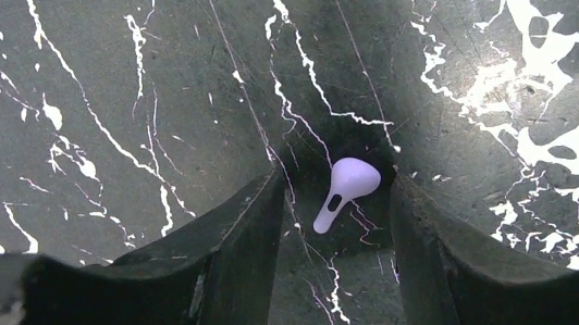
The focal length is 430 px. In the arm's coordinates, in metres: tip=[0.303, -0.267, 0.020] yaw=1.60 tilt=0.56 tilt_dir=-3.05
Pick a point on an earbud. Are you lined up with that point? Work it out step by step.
Earbud: pixel (356, 177)
Where the gripper would land: (335, 179)
Offset right in the picture ≈ 0.007 m
Offset up in the picture ≈ 0.005 m
Picture right, in the arm's axes = (cos(yaw), sin(yaw)) = (cos(1.60), sin(1.60)) = (-0.029, 1.000)
Picture up, in the arm's axes = (-sin(yaw), cos(yaw)) = (-1.000, -0.029)
Move = offset right × picture right + offset up × picture up = 0.007 × (-0.029, 1.000) + 0.005 × (-1.000, -0.029) = (-0.005, 0.007) m
Target = tip + move = (0.303, -0.267) + (-0.005, 0.007) = (0.298, -0.260) m
Distance to move = √((-0.005)² + 0.007²) = 0.009 m
Lined up (within 0.02 m)? 0.009 < 0.02, so yes
